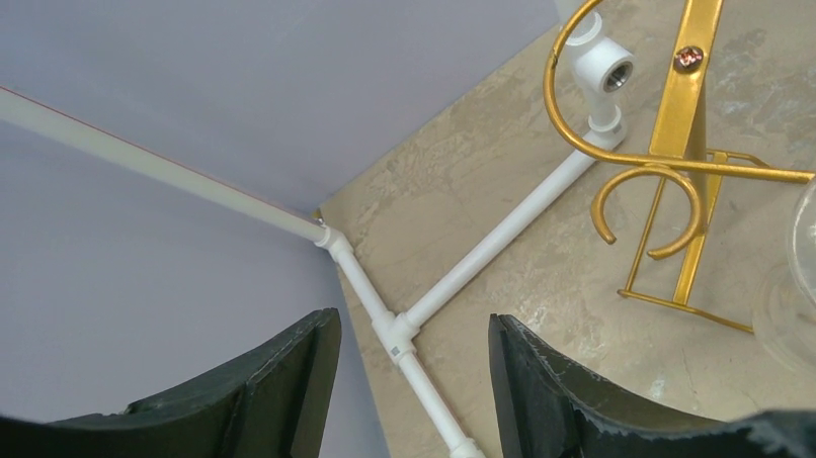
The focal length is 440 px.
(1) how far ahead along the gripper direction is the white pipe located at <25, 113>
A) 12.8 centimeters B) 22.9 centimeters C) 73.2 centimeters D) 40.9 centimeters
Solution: B) 22.9 centimeters
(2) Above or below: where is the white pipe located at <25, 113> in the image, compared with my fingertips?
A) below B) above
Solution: B) above
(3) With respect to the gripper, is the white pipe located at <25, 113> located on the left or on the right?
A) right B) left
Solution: B) left
